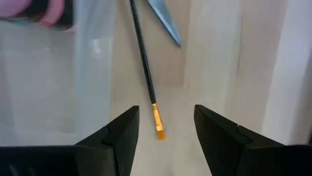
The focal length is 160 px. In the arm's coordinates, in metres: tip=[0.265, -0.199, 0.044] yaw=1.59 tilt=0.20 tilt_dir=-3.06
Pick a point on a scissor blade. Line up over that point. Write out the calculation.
Scissor blade: pixel (165, 22)
Where the gripper would land: (165, 95)
Offset right in the picture ≈ -0.003 m
Offset up in the picture ≈ 0.072 m
Picture right, in the arm's axes = (cos(yaw), sin(yaw)) = (cos(1.59), sin(1.59)) = (-0.019, 1.000)
Picture up, in the arm's axes = (-sin(yaw), cos(yaw)) = (-1.000, -0.019)
Move = offset right × picture right + offset up × picture up = -0.003 × (-0.019, 1.000) + 0.072 × (-1.000, -0.019) = (-0.072, -0.004) m
Goal = tip + move = (0.265, -0.199) + (-0.072, -0.004) = (0.193, -0.203) m
Distance to move = √((-0.072)² + (-0.004)²) = 0.072 m
Already lined up (within 0.02 m)? 0.072 ≥ 0.02, so no
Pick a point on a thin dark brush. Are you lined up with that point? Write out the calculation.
Thin dark brush: pixel (145, 58)
Where the gripper would land: (165, 95)
Offset right in the picture ≈ -0.021 m
Offset up in the picture ≈ 0.038 m
Picture right, in the arm's axes = (cos(yaw), sin(yaw)) = (cos(1.59), sin(1.59)) = (-0.019, 1.000)
Picture up, in the arm's axes = (-sin(yaw), cos(yaw)) = (-1.000, -0.019)
Move = offset right × picture right + offset up × picture up = -0.021 × (-0.019, 1.000) + 0.038 × (-1.000, -0.019) = (-0.038, -0.022) m
Goal = tip + move = (0.265, -0.199) + (-0.038, -0.022) = (0.227, -0.221) m
Distance to move = √((-0.038)² + (-0.022)²) = 0.044 m
Lined up (within 0.02 m)? 0.044 ≥ 0.02, so no
